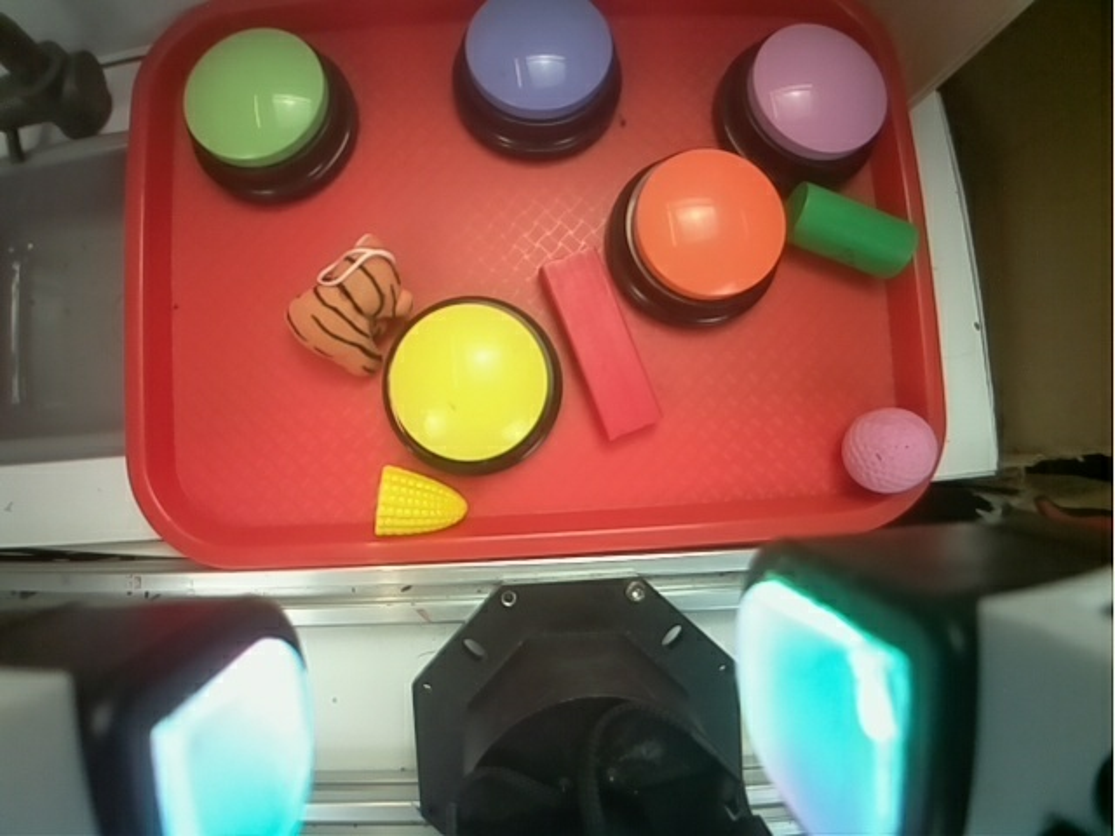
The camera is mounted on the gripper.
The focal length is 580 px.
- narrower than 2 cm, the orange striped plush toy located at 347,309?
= no
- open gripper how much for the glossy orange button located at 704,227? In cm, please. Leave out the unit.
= 7.5
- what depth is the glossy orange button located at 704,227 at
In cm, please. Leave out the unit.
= 25.9
